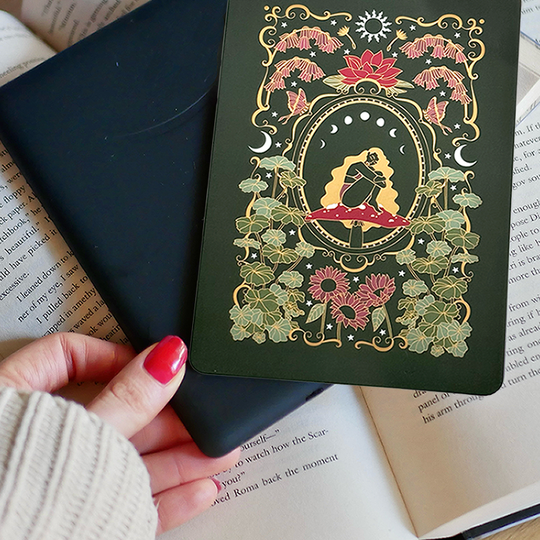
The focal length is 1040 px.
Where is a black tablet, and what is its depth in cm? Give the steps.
Location: (141, 179)
Edge pixels: (104, 28), (211, 455)
Span in the image = sqrt((211 - 104)^2 + (455 - 28)^2) = 440 px
Actual span ≈ 18.0 cm
Distance = focal length * actual span / span in the image = 1040 * 18.0 / 440 = 42.5 cm
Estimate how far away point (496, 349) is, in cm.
40.8
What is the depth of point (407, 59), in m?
0.435
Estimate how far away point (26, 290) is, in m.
0.423
